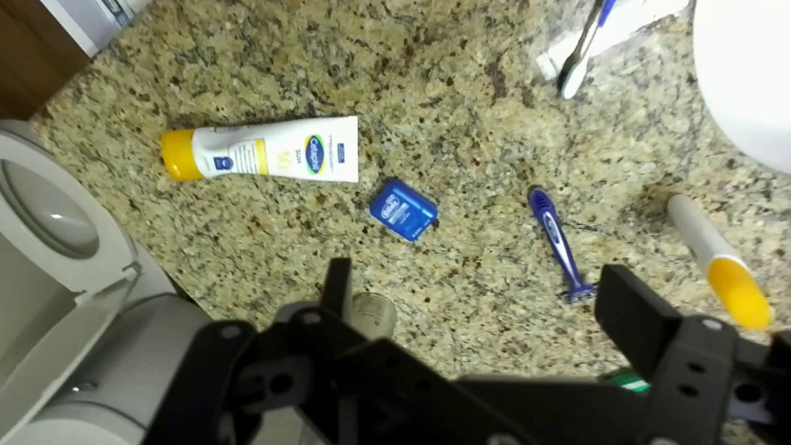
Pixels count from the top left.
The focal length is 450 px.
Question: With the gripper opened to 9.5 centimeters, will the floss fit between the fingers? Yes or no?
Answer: Yes.

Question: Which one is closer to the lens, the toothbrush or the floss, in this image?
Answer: The toothbrush.

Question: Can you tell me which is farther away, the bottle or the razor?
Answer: The razor.

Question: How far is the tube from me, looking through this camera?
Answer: About 37.5 centimeters.

